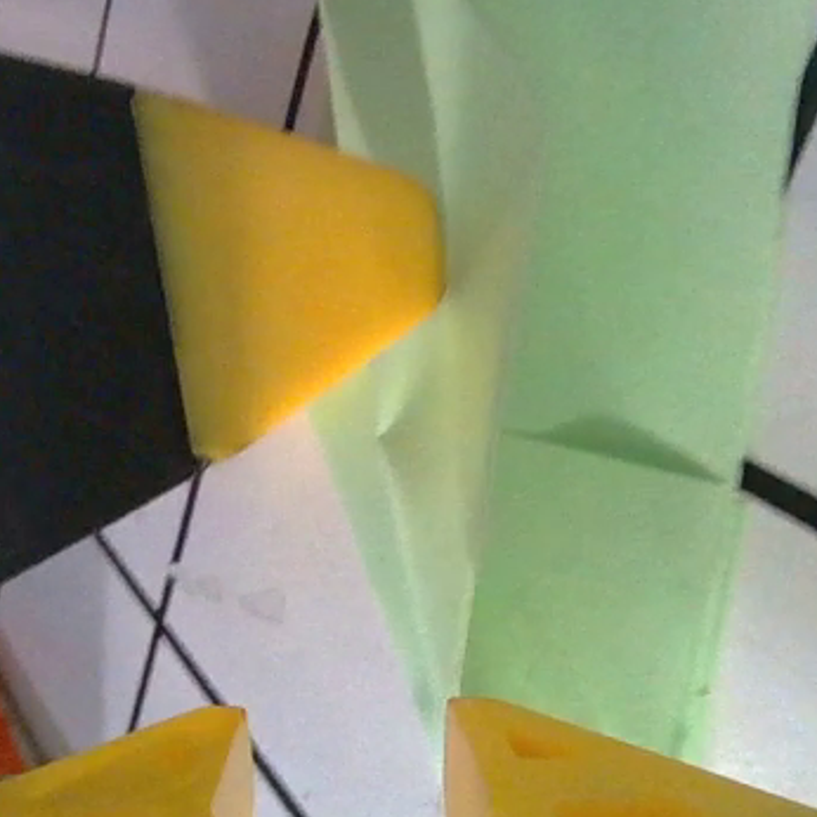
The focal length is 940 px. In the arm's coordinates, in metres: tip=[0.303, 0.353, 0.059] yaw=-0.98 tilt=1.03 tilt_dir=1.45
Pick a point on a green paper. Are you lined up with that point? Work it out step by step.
Green paper: at (567, 12)
Spot straight below the gripper: (626, 693)
Offset right in the picture ≈ 0.000 m
Offset up in the picture ≈ 0.094 m
Picture right, in the arm's axes = (cos(yaw), sin(yaw)) = (cos(-0.98), sin(-0.98)) = (0.557, -0.830)
Picture up, in the arm's axes = (-sin(yaw), cos(yaw)) = (0.830, 0.557)
Move = offset right × picture right + offset up × picture up = 0.000 × (0.557, -0.830) + 0.094 × (0.830, 0.557) = (0.078, 0.052) m
Goal = tip + move = (0.303, 0.353) + (0.078, 0.052) = (0.381, 0.405) m
Distance to move = √(0.078² + 0.052²) = 0.094 m
Lined up (within 0.02 m)? 0.094 ≥ 0.02, so no
